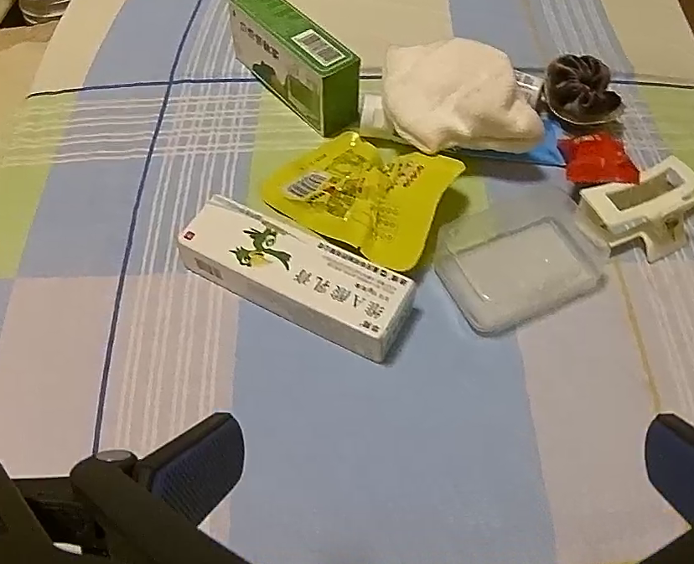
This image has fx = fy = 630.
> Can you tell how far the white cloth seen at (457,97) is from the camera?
Roughly 14.2 in
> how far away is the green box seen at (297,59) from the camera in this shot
Roughly 14.9 in
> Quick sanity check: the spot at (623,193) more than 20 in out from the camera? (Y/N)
N
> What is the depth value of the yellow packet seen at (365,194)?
Roughly 14.1 in
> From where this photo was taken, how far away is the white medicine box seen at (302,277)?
Roughly 12.5 in
